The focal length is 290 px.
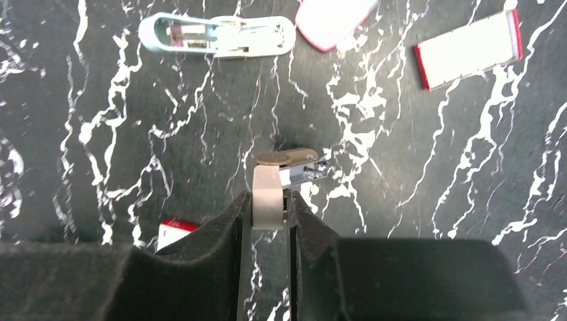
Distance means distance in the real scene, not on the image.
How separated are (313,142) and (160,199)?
0.16m

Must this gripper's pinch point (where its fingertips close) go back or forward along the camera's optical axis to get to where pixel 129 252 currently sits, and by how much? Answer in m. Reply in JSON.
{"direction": "back", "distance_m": 0.117}

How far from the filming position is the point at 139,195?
0.29m

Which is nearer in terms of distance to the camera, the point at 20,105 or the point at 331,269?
the point at 331,269

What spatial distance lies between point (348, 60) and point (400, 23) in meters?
0.05

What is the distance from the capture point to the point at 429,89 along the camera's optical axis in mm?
226

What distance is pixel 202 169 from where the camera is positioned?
27.6 cm

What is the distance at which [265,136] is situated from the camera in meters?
0.26

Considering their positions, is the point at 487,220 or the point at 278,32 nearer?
the point at 278,32

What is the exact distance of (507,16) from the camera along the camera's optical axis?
0.21 metres

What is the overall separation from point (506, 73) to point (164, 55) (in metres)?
0.28

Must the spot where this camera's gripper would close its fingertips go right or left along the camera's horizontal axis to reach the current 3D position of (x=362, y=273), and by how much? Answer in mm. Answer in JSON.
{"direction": "right", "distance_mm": 16}

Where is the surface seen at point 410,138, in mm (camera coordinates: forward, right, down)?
(249, 109, -22)

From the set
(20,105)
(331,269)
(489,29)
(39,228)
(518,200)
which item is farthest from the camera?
(39,228)

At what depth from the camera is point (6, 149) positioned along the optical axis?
0.29 meters

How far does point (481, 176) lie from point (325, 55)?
0.17 meters

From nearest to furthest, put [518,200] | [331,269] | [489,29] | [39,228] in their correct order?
[331,269] → [489,29] → [518,200] → [39,228]

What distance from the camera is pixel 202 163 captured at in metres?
0.28

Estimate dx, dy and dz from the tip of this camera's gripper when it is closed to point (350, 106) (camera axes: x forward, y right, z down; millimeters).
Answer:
(97, 64, -66)

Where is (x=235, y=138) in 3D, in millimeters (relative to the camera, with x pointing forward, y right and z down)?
(264, -45, -22)

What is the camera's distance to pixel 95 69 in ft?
0.85

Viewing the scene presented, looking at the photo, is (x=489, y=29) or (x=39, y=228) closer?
(x=489, y=29)

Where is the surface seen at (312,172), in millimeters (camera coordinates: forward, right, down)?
(220, 22, 7)

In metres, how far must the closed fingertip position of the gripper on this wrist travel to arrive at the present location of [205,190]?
0.15

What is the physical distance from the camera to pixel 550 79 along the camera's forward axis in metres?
0.23

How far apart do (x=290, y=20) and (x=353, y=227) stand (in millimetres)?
192

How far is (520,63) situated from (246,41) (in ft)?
0.71
